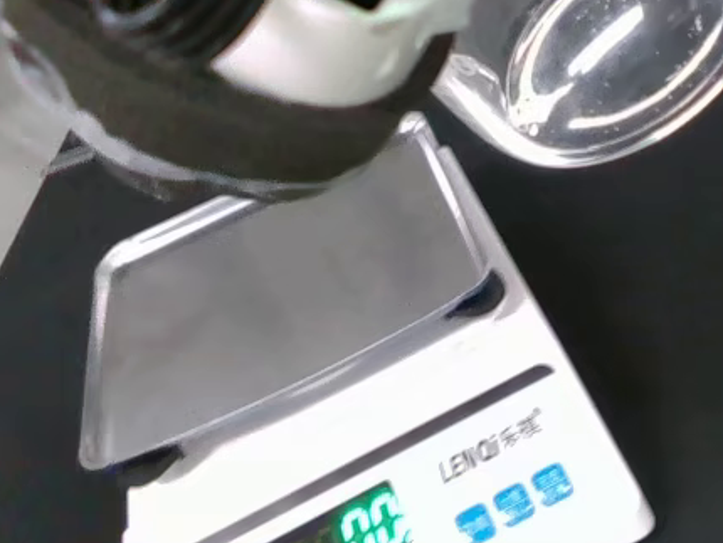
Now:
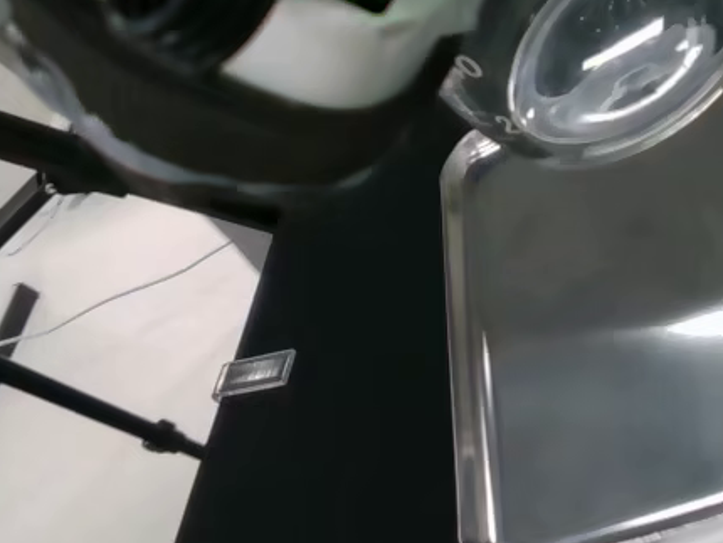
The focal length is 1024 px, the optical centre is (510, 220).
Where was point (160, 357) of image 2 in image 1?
out of view
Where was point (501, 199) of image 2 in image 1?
[136, 280]
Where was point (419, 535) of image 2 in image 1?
[53, 527]
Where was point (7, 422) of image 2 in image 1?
out of view
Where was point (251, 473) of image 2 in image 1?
out of view
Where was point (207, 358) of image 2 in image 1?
out of view
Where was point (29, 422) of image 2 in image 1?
out of view
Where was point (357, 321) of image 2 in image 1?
[19, 398]
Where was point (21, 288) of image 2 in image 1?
out of view
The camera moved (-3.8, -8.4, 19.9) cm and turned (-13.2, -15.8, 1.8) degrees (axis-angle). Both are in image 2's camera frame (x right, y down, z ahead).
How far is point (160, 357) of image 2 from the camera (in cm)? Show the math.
Match in image 1: out of view, so can't triangulate
Depth by eye ≈ 207.8 cm
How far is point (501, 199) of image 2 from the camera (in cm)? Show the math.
Match in image 1: (136, 280)
Lens distortion: small
Without the rotation = (136, 280) rotated by (13.2, 15.8, -1.8) degrees = (431, 51)
Parallax in y = 51 - 199 = -148 px
Pixels from centre = 51 - 220 = -169 px
Depth = (focal length × move down - pixels from centre × move ahead) / parallax = (1024 × (-8.4) - (-169) × 19.9) / (-148) = (-8601.6 - (-3363.1)) / (-148) = -5238.5 / (-148) = 35.4 cm
